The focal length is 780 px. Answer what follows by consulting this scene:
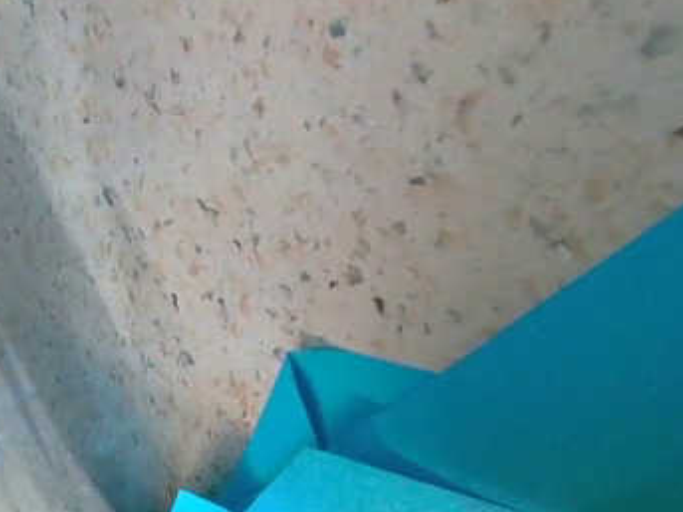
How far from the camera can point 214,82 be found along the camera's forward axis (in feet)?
0.403

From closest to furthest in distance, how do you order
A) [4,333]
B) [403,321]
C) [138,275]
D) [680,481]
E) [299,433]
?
[680,481]
[403,321]
[299,433]
[138,275]
[4,333]

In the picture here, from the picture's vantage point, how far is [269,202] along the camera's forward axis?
0.118 metres

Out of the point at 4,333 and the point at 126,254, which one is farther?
the point at 4,333

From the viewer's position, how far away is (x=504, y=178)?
84 millimetres

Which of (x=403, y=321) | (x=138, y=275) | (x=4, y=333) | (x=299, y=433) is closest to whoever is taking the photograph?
(x=403, y=321)

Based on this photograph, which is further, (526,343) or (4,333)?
(4,333)

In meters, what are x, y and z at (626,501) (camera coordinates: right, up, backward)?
(0.029, -0.025, -0.078)

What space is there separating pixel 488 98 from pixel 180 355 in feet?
0.307

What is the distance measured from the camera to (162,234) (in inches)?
5.85

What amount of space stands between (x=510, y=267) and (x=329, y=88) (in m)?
0.035

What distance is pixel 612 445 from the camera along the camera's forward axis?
0.078 metres

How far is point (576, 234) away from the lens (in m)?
0.079

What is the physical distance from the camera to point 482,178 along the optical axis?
3.39 inches

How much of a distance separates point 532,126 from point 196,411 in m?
0.100

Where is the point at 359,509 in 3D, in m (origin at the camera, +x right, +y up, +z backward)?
(0.003, -0.037, -0.112)

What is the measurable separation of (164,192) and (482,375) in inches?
3.00

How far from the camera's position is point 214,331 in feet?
0.466

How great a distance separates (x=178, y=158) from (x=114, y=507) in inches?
4.67

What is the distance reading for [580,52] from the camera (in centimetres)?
7.4

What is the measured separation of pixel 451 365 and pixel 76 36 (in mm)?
106

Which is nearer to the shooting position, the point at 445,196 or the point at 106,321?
the point at 445,196

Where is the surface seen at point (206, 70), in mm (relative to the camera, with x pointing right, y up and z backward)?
(-21, 29, -124)
